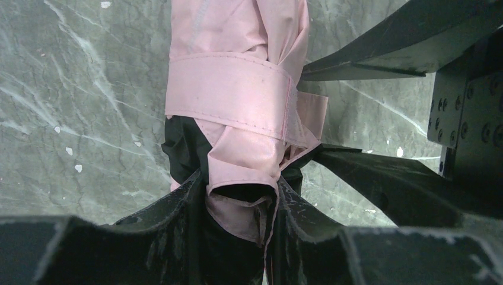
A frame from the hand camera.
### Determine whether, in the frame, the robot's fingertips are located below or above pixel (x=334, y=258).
Above

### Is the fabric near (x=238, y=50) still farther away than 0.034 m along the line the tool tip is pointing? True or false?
False

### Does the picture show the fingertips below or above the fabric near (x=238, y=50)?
Below

